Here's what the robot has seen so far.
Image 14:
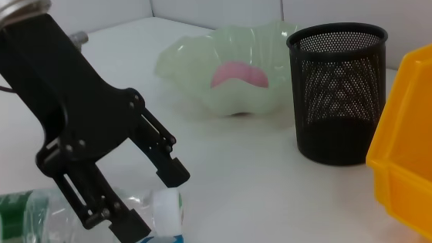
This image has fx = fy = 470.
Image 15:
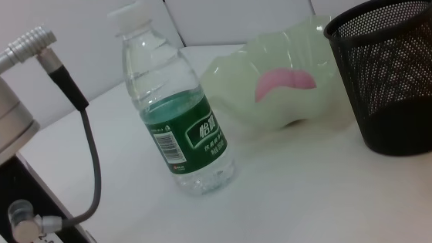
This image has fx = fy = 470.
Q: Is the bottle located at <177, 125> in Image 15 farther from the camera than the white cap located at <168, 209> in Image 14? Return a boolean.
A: true
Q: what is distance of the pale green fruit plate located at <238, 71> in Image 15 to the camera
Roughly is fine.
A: approx. 0.58 m
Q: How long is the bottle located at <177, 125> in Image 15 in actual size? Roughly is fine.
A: approx. 0.18 m
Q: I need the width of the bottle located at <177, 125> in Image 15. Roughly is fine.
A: approx. 0.06 m
